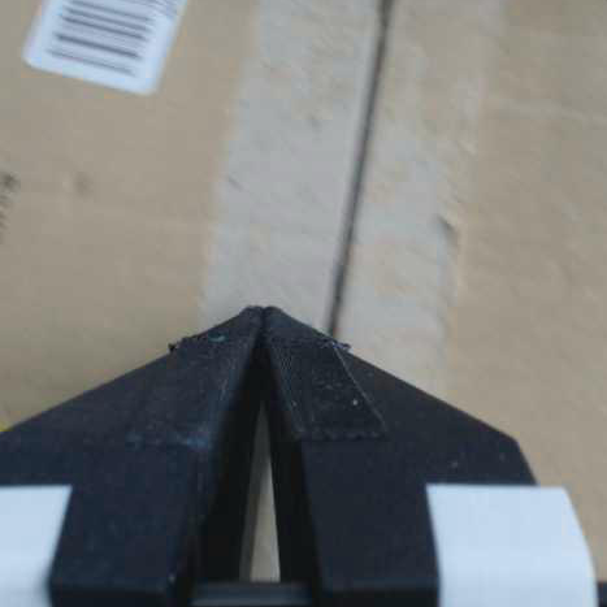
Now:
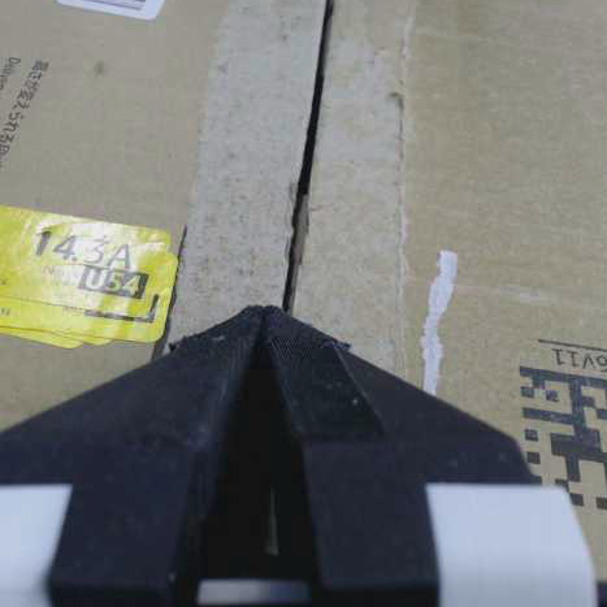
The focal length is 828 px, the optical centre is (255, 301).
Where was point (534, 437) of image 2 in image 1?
out of view
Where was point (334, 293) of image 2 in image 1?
hidden
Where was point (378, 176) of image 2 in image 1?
hidden
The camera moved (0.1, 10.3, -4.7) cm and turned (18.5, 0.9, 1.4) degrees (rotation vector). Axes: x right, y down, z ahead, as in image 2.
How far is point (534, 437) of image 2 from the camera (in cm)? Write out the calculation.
In image 1: out of view, so can't triangulate
Estimated depth ≈ 17.5 cm
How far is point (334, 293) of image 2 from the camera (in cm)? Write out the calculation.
In image 1: hidden, so can't triangulate
Estimated depth ≈ 18.6 cm
